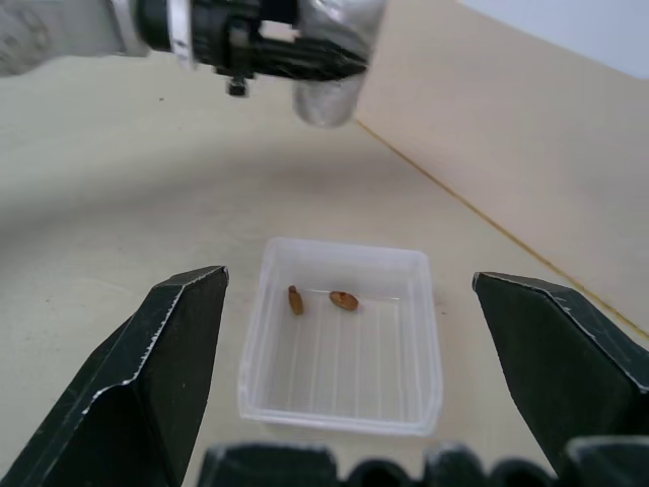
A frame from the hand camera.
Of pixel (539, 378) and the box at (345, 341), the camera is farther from the box at (345, 341).
